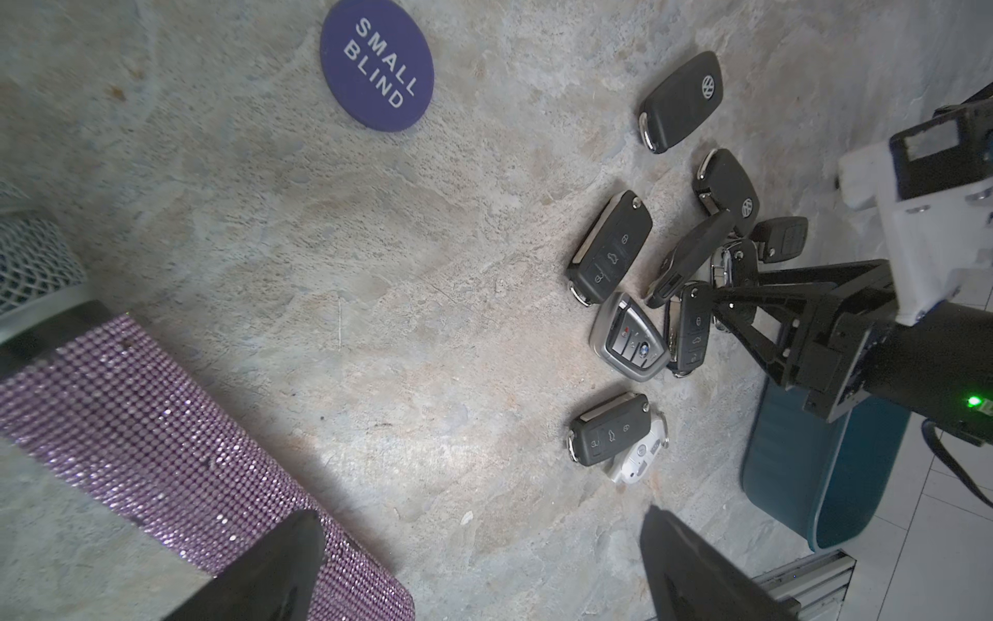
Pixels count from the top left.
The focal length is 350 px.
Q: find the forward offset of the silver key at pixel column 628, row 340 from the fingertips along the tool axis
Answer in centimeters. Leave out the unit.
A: 13.7
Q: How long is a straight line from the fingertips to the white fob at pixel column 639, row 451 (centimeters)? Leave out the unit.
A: 20.3
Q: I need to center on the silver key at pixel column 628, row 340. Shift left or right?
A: right
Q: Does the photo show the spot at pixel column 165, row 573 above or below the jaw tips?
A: below
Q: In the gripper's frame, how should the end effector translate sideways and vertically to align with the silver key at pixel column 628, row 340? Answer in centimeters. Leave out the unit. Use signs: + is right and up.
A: 9.5, -2.4
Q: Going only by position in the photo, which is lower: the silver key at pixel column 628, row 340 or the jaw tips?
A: the jaw tips
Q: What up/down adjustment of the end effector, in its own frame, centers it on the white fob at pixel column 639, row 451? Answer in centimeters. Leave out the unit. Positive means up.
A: -10.8
